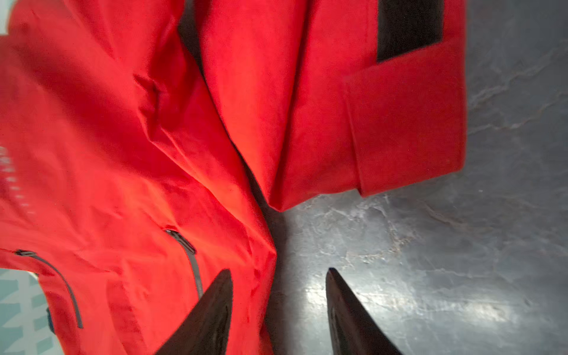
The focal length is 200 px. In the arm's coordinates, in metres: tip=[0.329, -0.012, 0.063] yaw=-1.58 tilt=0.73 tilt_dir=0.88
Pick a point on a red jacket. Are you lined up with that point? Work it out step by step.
Red jacket: at (121, 163)
Spot straight below the gripper: (325, 246)
Gap right in the image ≈ -0.149 m
Gap up in the image ≈ 0.055 m
Image right, in the arm's axes = (cos(yaw), sin(yaw)) = (cos(-1.58), sin(-1.58)) = (-0.009, -1.000)
Image up, in the arm's axes = (-sin(yaw), cos(yaw)) = (1.000, -0.009)
Move = gap right · image right + gap up · image up = -0.149 · (-0.009, -1.000) + 0.055 · (1.000, -0.009) = (0.056, 0.149) m
Target = tip + move = (0.329, -0.012) + (0.056, 0.149) = (0.385, 0.137) m
Distance to move = √(0.056² + 0.149²) = 0.159 m
Lined up (within 0.02 m)? 0.159 ≥ 0.02, so no
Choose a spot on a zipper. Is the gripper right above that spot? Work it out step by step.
Zipper: at (190, 250)
Spot straight below the gripper: (325, 246)
Gap right in the image ≈ -0.126 m
Gap up in the image ≈ -0.023 m
Image right, in the arm's axes = (cos(yaw), sin(yaw)) = (cos(-1.58), sin(-1.58)) = (-0.009, -1.000)
Image up, in the arm's axes = (-sin(yaw), cos(yaw)) = (1.000, -0.009)
Move = gap right · image right + gap up · image up = -0.126 · (-0.009, -1.000) + (-0.023) · (1.000, -0.009) = (-0.022, 0.126) m
Target = tip + move = (0.329, -0.012) + (-0.022, 0.126) = (0.307, 0.114) m
Distance to move = √((-0.022)² + 0.126²) = 0.128 m
Lined up (within 0.02 m)? 0.128 ≥ 0.02, so no
